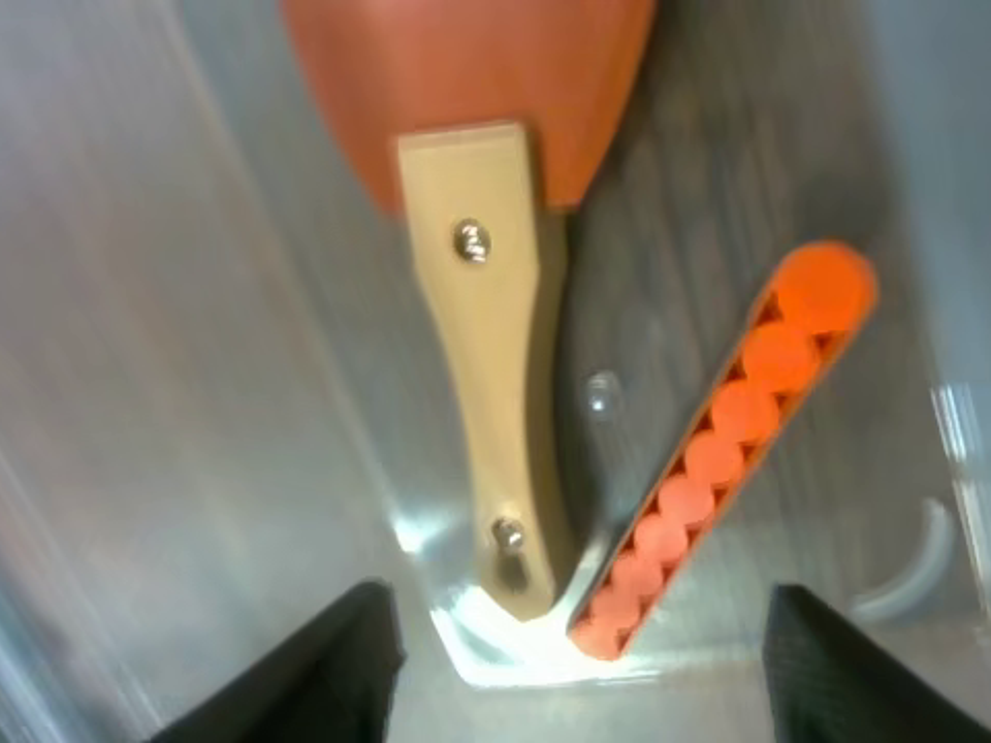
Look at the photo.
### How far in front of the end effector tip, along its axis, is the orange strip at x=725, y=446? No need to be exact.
~6cm

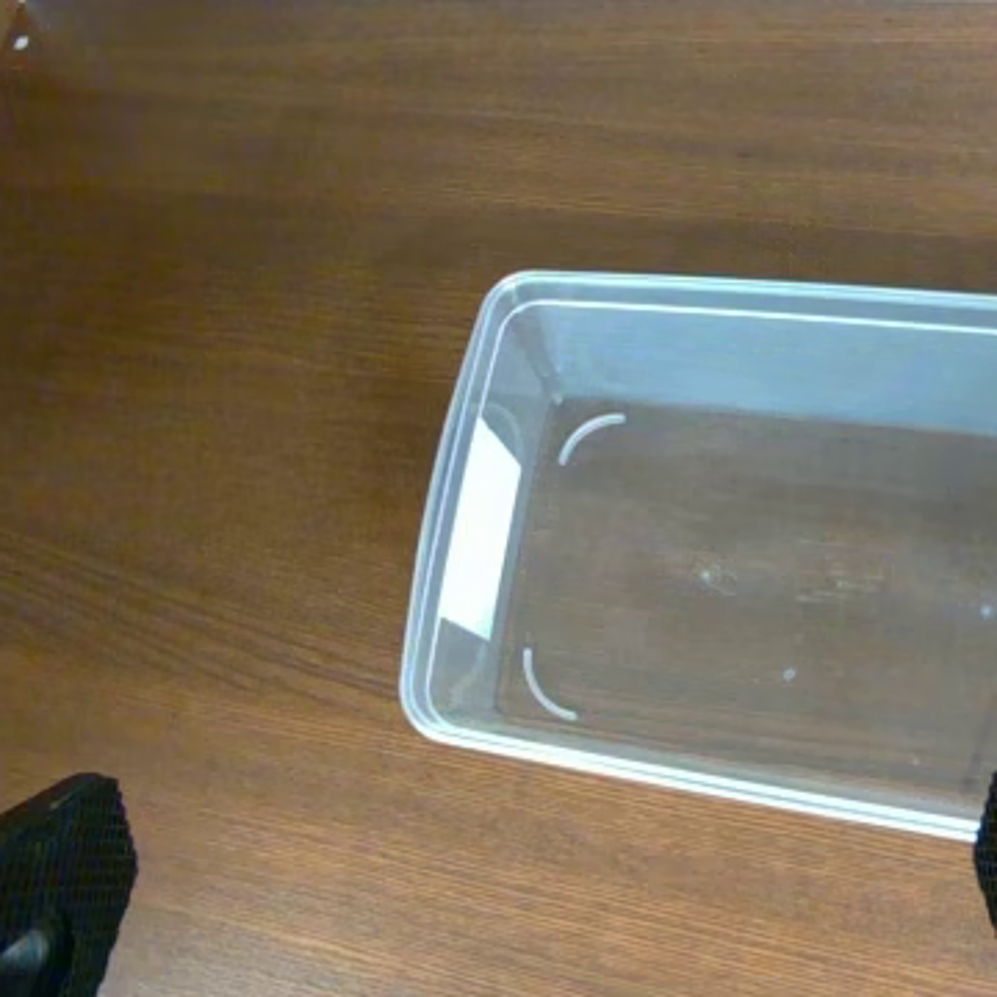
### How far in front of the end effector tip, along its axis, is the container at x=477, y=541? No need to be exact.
~26cm

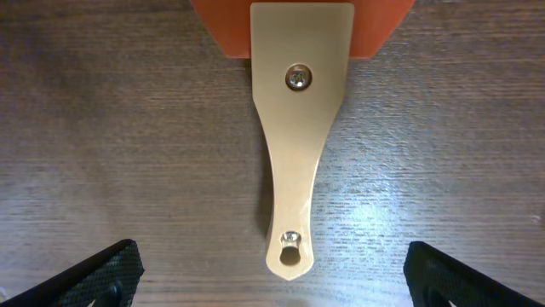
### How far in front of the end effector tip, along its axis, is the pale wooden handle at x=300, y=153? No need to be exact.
~3cm

